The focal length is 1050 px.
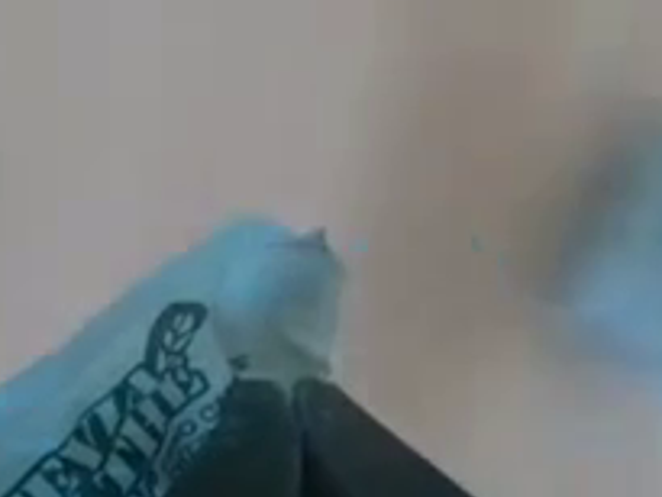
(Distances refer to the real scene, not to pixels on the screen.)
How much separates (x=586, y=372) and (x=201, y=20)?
14.3 centimetres

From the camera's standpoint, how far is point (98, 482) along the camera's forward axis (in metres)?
0.104

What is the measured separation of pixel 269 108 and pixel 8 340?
0.239 feet

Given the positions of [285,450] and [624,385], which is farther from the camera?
[624,385]

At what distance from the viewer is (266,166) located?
22.5 centimetres

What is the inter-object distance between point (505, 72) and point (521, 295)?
55mm

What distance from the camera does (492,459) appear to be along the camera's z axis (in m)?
0.277

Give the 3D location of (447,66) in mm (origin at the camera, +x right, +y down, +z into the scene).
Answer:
(25, -41, 244)

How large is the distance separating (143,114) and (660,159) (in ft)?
0.395

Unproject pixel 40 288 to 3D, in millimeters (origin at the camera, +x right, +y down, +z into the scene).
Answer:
(-58, 8, 203)

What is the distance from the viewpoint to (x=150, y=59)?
0.206 metres

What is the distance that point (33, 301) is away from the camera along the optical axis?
0.203 meters

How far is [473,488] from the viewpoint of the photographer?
0.904 ft

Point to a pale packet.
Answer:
[43, 469]

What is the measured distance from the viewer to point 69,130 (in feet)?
0.656

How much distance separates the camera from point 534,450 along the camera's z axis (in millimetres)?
284
